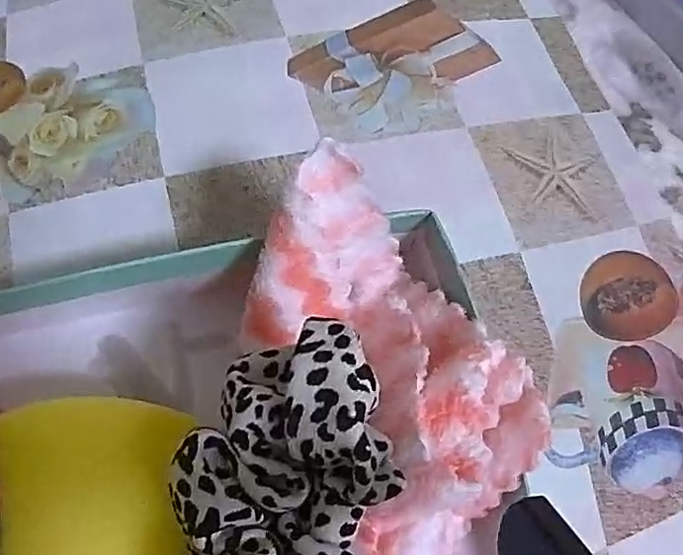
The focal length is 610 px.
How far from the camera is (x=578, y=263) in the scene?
24.4 centimetres

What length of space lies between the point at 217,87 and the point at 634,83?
0.218m

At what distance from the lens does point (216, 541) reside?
138 mm

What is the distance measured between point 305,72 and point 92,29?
107 millimetres

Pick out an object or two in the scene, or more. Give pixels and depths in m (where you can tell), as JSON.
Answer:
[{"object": "leopard scrunchie", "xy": [280, 503], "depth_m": 0.144}, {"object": "tray", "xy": [73, 286], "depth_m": 0.186}, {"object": "pink fluffy cloth", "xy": [388, 374]}, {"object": "yellow sponge", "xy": [80, 541], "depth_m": 0.150}]

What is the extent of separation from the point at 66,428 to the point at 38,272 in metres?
0.078

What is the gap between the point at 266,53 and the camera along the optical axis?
0.859ft

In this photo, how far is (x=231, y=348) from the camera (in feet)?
0.685

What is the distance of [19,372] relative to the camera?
0.194 m

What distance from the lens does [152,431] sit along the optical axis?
166 millimetres

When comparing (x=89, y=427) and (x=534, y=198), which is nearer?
(x=89, y=427)

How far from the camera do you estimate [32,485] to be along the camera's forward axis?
0.507 ft

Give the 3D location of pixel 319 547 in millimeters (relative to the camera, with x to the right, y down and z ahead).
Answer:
(-4, 65, 137)

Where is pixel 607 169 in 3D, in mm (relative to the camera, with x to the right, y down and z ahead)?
(127, -52, 265)

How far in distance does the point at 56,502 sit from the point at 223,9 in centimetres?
23.0

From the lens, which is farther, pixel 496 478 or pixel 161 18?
pixel 161 18

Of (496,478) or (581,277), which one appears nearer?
(496,478)

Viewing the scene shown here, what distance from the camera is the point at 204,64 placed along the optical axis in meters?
0.256
